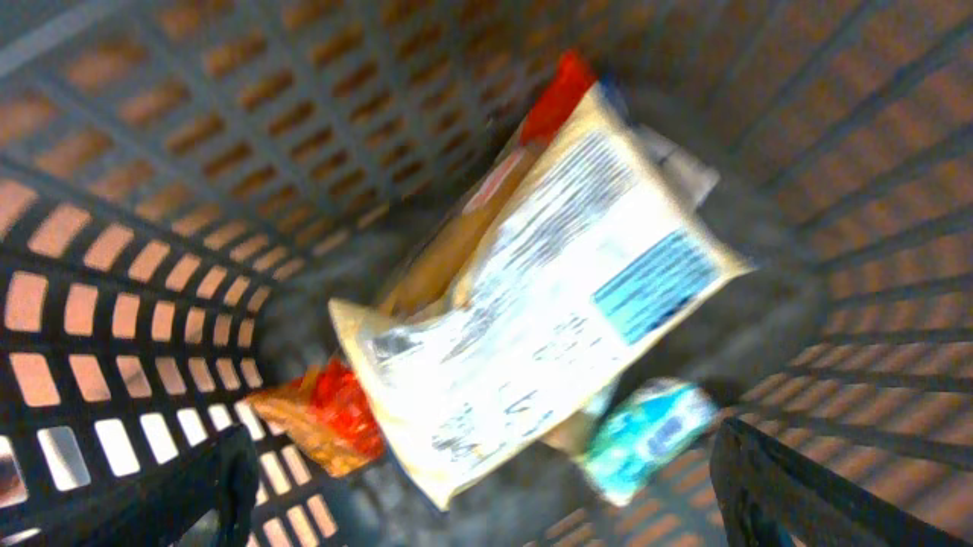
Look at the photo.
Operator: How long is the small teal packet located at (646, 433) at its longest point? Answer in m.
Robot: around 0.080 metres
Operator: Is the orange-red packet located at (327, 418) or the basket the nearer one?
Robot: the basket
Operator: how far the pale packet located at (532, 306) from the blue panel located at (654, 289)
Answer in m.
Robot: around 0.060 metres
